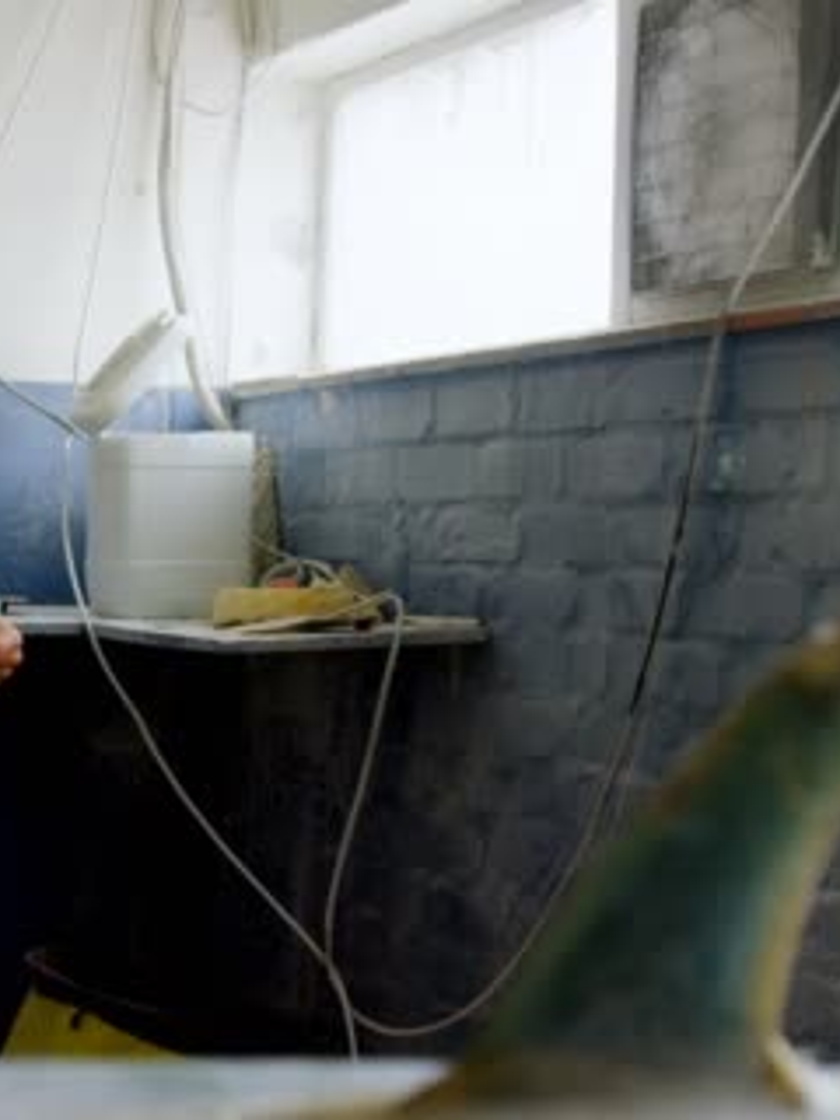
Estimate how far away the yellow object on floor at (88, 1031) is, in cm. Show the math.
Edge pixels: (1, 1053), (179, 1055)
Physical size ≈ 29.5 cm
Size in pixels = √((179 − 1)² + (1055 − 1053)²) = 178 px
Focal length ≈ 1700 px
Distance from the camera = focal length × physical size / size in pixels = 1700 × 29.5 / 178 = 281.7 cm
